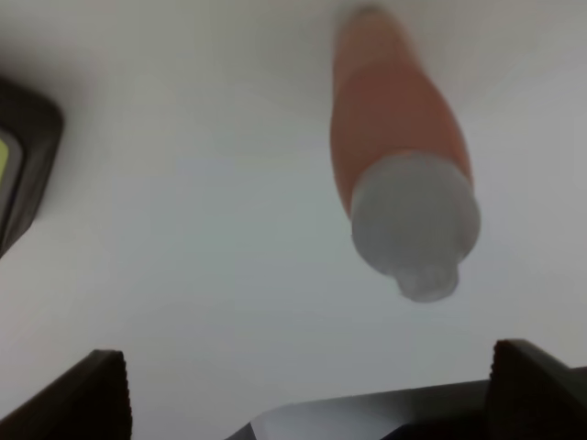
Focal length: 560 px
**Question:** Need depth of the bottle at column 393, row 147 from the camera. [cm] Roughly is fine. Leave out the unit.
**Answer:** 13

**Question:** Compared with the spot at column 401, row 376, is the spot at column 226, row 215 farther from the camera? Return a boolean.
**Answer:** false

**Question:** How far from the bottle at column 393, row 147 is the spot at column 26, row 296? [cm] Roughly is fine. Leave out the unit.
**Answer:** 22

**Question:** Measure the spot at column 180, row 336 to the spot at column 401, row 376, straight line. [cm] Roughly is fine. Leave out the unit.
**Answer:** 12

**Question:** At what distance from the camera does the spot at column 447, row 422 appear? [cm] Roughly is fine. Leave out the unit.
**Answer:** 33

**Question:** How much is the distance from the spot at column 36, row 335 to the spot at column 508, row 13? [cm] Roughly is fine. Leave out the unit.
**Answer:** 27

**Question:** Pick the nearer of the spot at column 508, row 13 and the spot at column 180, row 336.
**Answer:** spot at column 508, row 13

